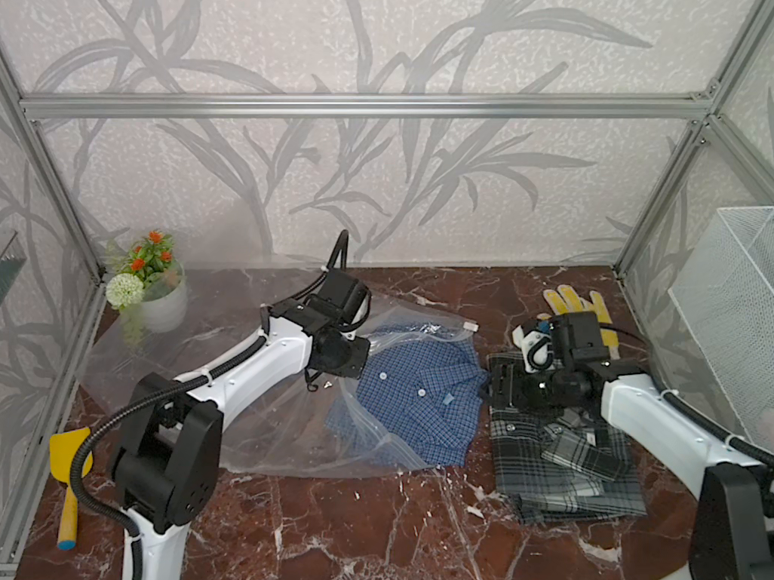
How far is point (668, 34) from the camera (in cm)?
89.0
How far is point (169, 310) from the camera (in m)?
1.04
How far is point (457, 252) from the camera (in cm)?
125.2
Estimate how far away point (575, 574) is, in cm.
82.7
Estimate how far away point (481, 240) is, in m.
1.23
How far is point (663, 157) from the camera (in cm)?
106.5
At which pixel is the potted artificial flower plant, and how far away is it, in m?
(151, 293), 1.007 m
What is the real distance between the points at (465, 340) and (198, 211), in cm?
60.5
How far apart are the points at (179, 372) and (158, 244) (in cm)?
24.1
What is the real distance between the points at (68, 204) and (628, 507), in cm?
114.4
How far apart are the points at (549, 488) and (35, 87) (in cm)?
108.4
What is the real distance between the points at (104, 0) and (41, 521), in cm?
81.4
